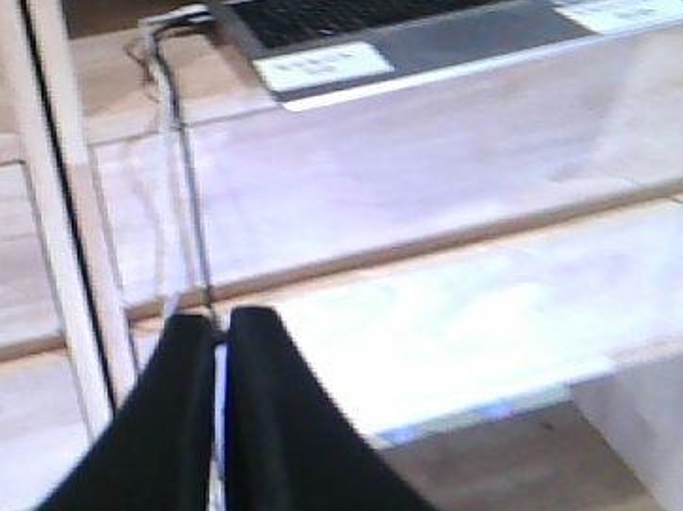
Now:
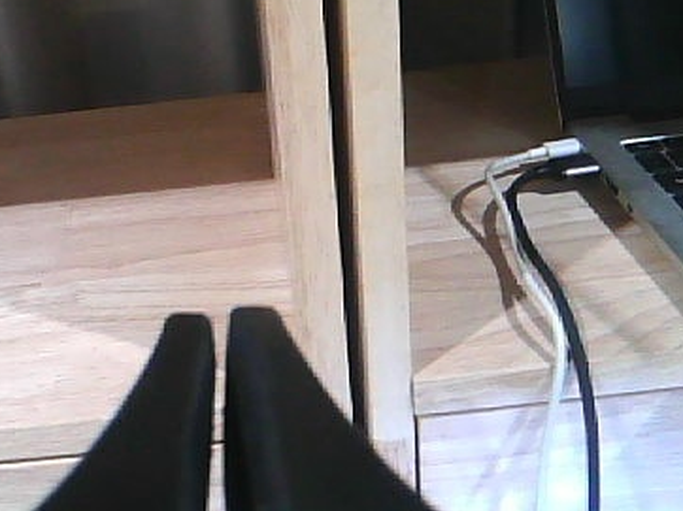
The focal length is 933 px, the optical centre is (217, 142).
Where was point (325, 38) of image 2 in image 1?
out of view
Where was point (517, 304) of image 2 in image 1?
[150, 85]
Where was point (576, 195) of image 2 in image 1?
[199, 35]
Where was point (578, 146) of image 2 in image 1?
[202, 8]
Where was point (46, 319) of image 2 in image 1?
out of view
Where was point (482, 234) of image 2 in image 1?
[140, 59]
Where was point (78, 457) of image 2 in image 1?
out of view
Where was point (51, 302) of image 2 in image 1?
out of view
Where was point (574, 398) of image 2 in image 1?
[174, 123]
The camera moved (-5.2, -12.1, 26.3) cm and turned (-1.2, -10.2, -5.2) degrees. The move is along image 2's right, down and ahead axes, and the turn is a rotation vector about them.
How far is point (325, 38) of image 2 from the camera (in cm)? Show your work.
Match in image 1: out of view, so can't triangulate
Estimated depth ≈ 29.9 cm
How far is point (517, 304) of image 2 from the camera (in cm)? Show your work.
Match in image 1: (150, 85)
Lens distortion: small
With the camera's turn undone = (150, 85) rotated by (1.2, 10.2, 5.2) degrees = (323, 67)
Parallax in y = 67 − 304 = -237 px
Pixels from centre = 67 − 142 = -75 px
Depth = (focal length × move down − pixels from centre × move ahead) / parallax = (933 × (-12.1) − (-75) × 26.3) / (-237) = (-11289.3 − (-1972.5)) / (-237) = -9316.8 / (-237) = 39.3 cm
